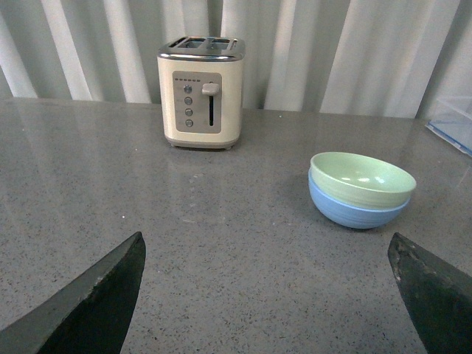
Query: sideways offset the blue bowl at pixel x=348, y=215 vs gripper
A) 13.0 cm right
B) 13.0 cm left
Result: A
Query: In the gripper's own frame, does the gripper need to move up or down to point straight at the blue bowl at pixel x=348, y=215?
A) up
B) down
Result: B
